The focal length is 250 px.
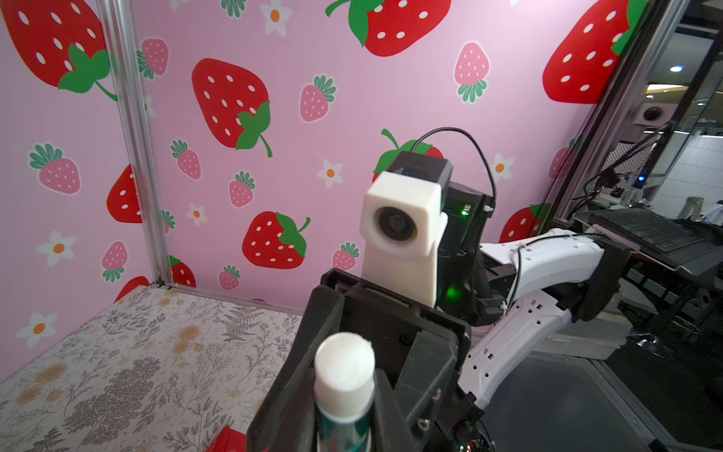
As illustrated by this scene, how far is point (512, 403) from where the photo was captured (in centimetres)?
54.6

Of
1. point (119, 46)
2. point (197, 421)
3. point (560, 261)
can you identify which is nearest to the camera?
point (560, 261)

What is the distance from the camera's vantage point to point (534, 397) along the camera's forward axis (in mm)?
565

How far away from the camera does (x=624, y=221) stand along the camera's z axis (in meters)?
0.525

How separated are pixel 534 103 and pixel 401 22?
0.296 meters

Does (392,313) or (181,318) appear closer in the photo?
(392,313)

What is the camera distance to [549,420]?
52.4cm

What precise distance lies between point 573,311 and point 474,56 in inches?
17.30

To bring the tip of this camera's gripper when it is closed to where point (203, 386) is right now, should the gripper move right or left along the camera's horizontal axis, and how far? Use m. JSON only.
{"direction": "left", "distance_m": 0.287}

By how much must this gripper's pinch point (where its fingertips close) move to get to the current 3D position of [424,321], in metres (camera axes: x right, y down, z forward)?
(0.042, -0.003, 0.053)

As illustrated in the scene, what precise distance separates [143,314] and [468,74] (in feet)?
2.870

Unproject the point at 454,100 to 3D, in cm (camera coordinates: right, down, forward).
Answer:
(20.4, -25.1, 50.3)

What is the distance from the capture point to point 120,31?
0.504 metres

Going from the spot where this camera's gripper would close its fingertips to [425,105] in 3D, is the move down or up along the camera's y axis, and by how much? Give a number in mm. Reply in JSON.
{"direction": "up", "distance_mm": 295}

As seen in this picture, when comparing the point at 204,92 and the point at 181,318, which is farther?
the point at 181,318

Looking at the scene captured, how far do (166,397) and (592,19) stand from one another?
984 millimetres

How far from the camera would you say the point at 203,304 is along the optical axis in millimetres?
665

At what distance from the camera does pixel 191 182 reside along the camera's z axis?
63.2cm

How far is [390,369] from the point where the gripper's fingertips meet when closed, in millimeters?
69

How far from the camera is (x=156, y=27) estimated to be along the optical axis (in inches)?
20.18

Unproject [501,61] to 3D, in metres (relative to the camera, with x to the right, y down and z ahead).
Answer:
(0.279, -0.304, 0.472)

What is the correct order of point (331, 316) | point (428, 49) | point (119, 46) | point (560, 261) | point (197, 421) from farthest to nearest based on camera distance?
point (119, 46) → point (428, 49) → point (197, 421) → point (560, 261) → point (331, 316)

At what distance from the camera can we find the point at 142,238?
2.198 ft

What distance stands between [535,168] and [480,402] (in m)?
0.448

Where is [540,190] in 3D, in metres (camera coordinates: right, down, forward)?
(0.414, -0.092, 0.555)

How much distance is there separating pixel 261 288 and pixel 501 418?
0.646 metres
